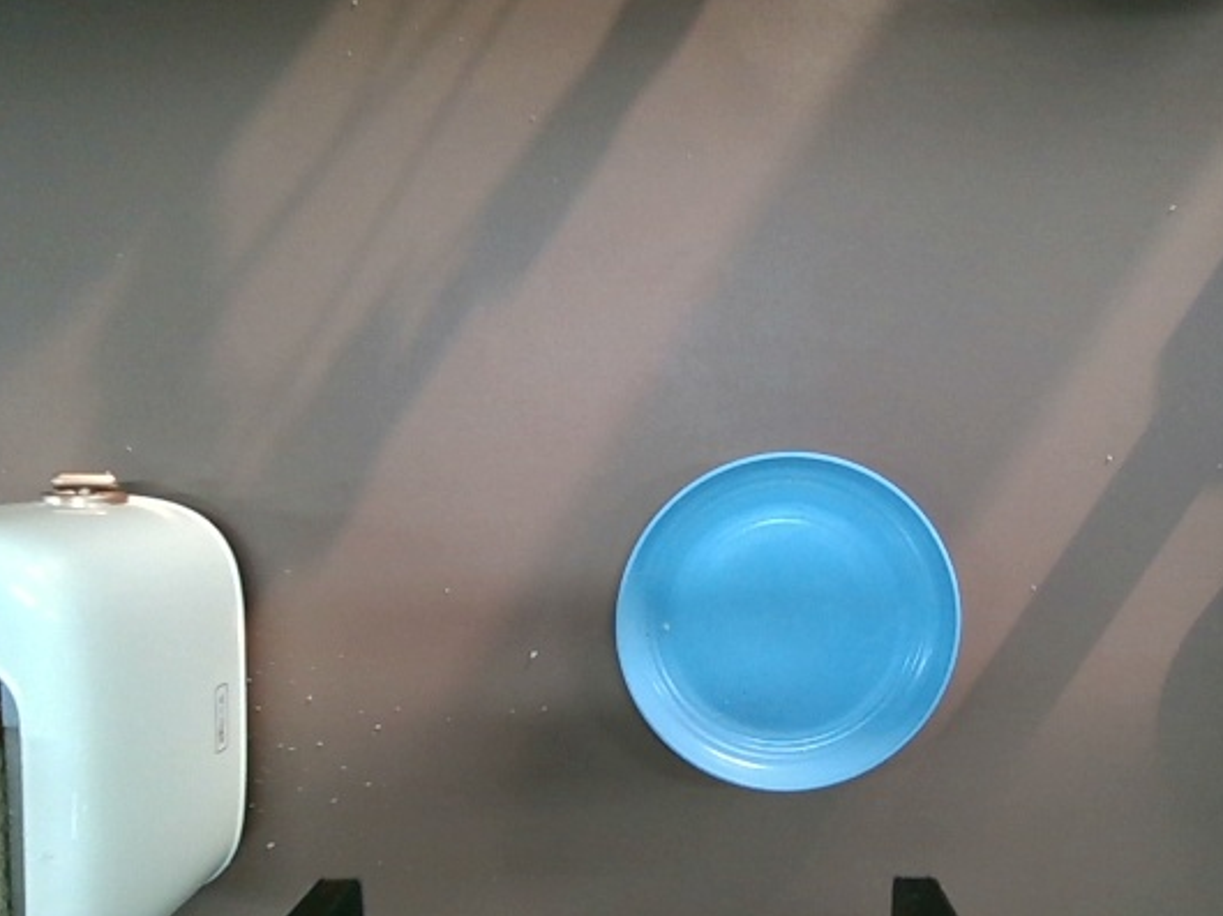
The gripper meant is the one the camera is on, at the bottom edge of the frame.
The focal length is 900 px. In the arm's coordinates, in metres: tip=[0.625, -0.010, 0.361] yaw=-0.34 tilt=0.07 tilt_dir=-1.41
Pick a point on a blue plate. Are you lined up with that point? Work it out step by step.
Blue plate: pixel (788, 619)
Where the gripper would land: (650, 572)
Offset right in the image: about 0.081 m
Offset up in the image: about -0.032 m
Image right, in the arm's axes = (cos(yaw), sin(yaw)) = (cos(-0.34), sin(-0.34)) = (0.943, -0.333)
Image up, in the arm's axes = (-sin(yaw), cos(yaw)) = (0.333, 0.943)
Move = offset right * image right + offset up * image up = 0.081 * (0.943, -0.333) + (-0.032) * (0.333, 0.943) = (0.066, -0.057) m
Goal = tip + move = (0.625, -0.010) + (0.066, -0.057) = (0.691, -0.067) m
Length of the move = sqrt(0.066^2 + (-0.057)^2) = 0.087 m
Lined up (within 0.02 m)? 0.087 >= 0.02, so no
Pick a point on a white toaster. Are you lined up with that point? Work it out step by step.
White toaster: pixel (81, 755)
Where the gripper would land: (650, 572)
Offset right in the image: about -0.238 m
Offset up in the image: about -0.048 m
Image right, in the arm's axes = (cos(yaw), sin(yaw)) = (cos(-0.34), sin(-0.34)) = (0.943, -0.333)
Image up, in the arm's axes = (-sin(yaw), cos(yaw)) = (0.333, 0.943)
Move = offset right * image right + offset up * image up = -0.238 * (0.943, -0.333) + (-0.048) * (0.333, 0.943) = (-0.240, 0.034) m
Goal = tip + move = (0.625, -0.010) + (-0.240, 0.034) = (0.385, 0.024) m
Length of the move = sqrt((-0.240)^2 + 0.034^2) = 0.242 m
Lined up (within 0.02 m)? 0.242 >= 0.02, so no
